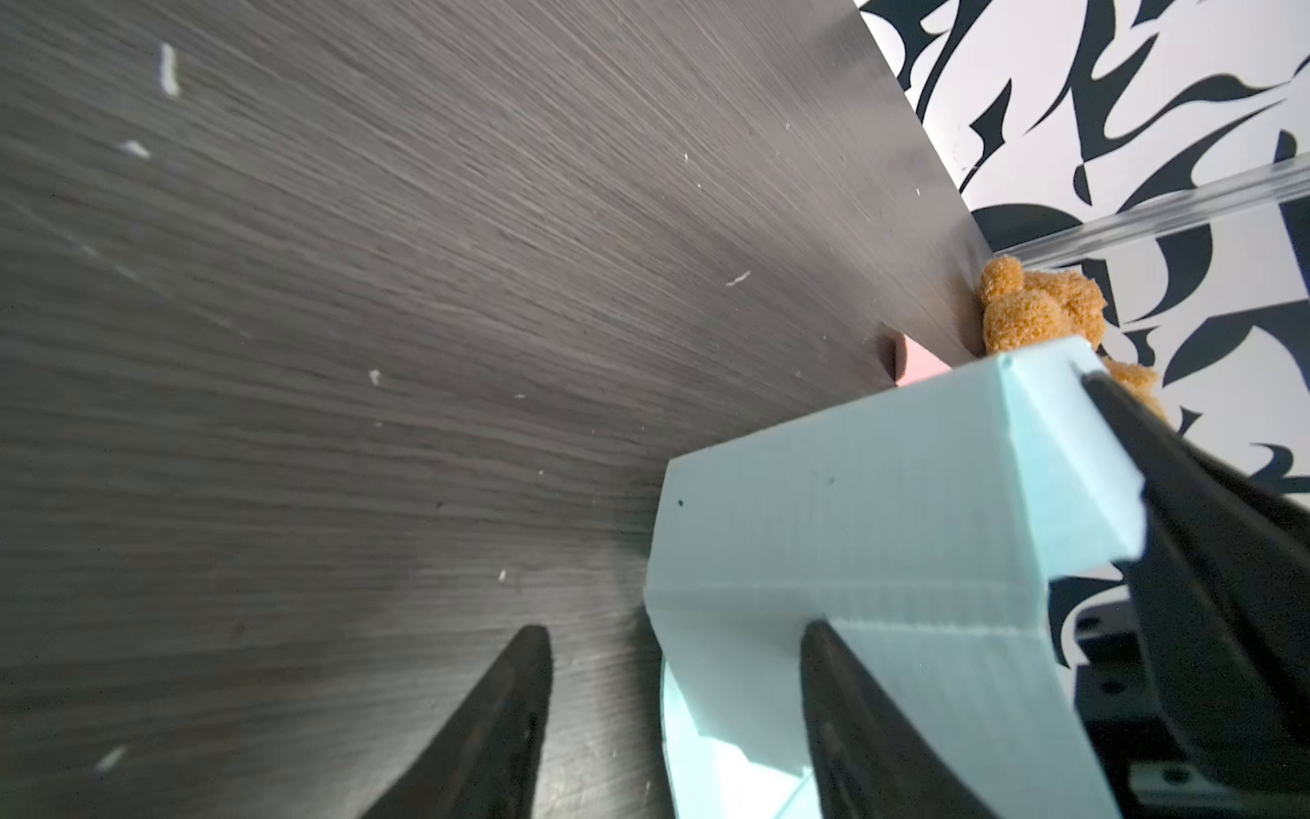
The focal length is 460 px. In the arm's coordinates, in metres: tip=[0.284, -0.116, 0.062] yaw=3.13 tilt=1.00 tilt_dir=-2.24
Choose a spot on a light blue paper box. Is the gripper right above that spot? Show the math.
Light blue paper box: pixel (898, 516)
Spot straight below the gripper: (540, 619)
Offset right in the picture ≈ 0.027 m
Offset up in the picture ≈ 0.025 m
Picture right, in the arm's axes = (cos(yaw), sin(yaw)) = (cos(3.13), sin(3.13)) = (-1.000, 0.012)
Picture up, in the arm's axes = (-sin(yaw), cos(yaw)) = (-0.012, -1.000)
Move = offset right · picture right + offset up · picture up = 0.027 · (-1.000, 0.012) + 0.025 · (-0.012, -1.000) = (-0.027, -0.025) m
Goal = tip + move = (0.284, -0.116) + (-0.027, -0.025) = (0.257, -0.141) m
Distance to move = √((-0.027)² + (-0.025)²) = 0.037 m
Lined up (within 0.02 m)? 0.037 ≥ 0.02, so no
